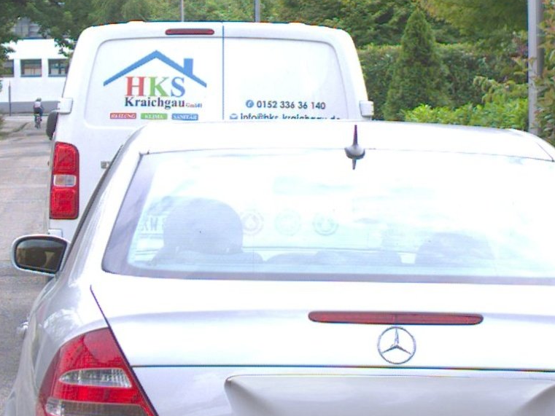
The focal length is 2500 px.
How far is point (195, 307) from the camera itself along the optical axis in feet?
18.7

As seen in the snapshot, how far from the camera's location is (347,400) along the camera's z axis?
549 centimetres

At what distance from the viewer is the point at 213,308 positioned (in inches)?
224

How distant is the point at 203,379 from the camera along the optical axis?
5465mm

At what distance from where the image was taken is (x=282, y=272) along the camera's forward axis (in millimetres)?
5596

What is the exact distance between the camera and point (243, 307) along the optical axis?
18.1ft

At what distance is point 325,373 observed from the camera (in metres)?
5.51
